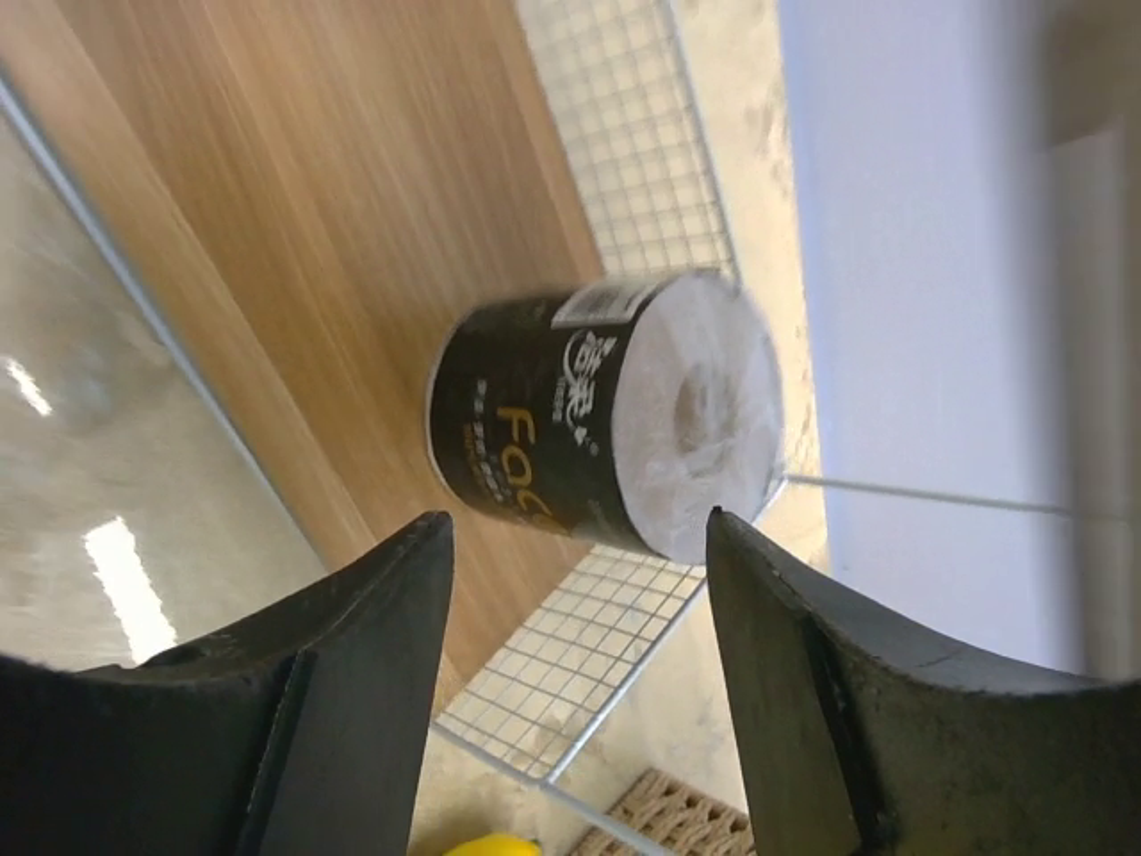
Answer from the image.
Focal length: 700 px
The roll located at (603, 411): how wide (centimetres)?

8.9

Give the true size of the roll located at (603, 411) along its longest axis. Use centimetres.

13.8

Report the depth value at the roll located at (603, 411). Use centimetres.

21.1

